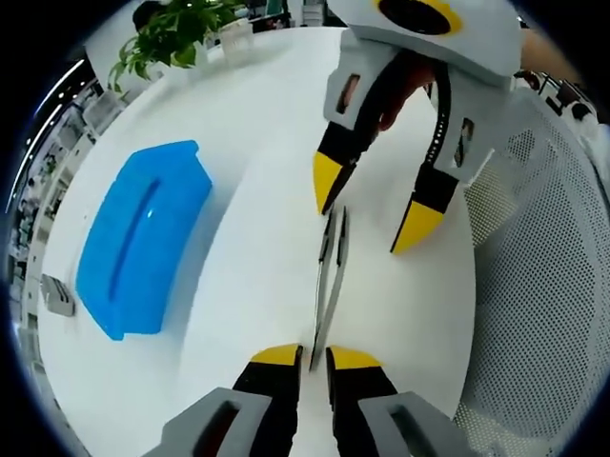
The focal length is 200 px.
Euclidean the spot at x=172, y=372–the tweezers @ x=319, y=277 = 15.1 centimetres
Euclidean the spot at x=389, y=283–the spot at x=276, y=355 = 9.0 centimetres
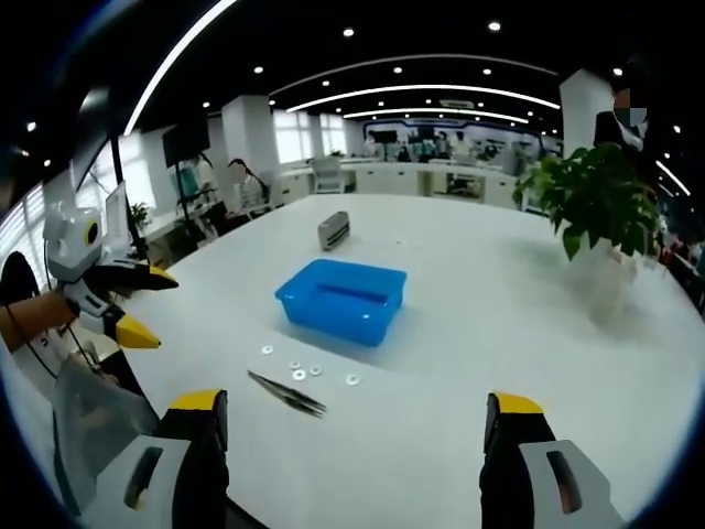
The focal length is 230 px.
Euclidean the blue plastic container @ x=339, y=299–the spot at x=554, y=254 = 60.1 centimetres
Euclidean the metal tweezers @ x=286, y=395–the spot at x=513, y=225 = 82.4 centimetres
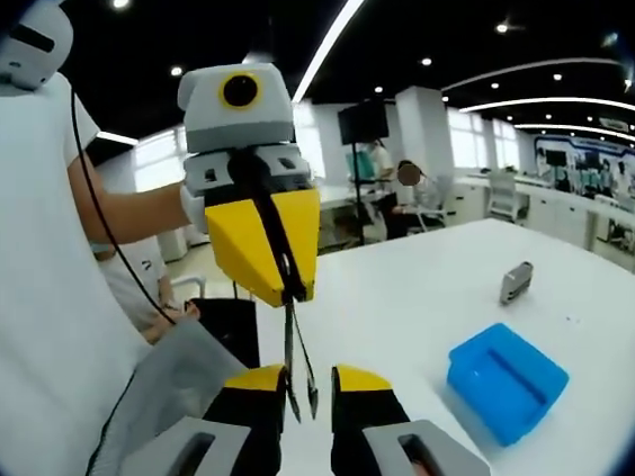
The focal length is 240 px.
Euclidean the spot at x=330, y=295–the spot at x=249, y=377 = 48.3 centimetres
Euclidean the spot at x=411, y=118–the spot at x=463, y=150 = 188.5 centimetres
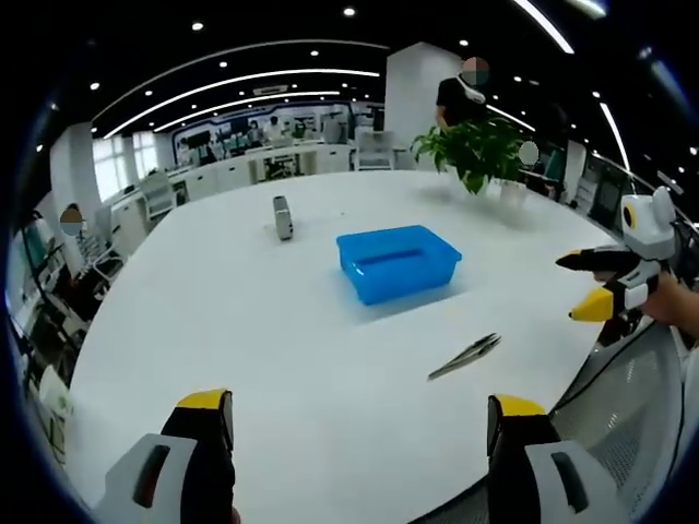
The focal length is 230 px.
Euclidean the blue container @ x=395, y=262–the tweezers @ x=463, y=357 = 20.6 centimetres
Euclidean the spot at x=322, y=444–the spot at x=235, y=149 = 573.3 centimetres
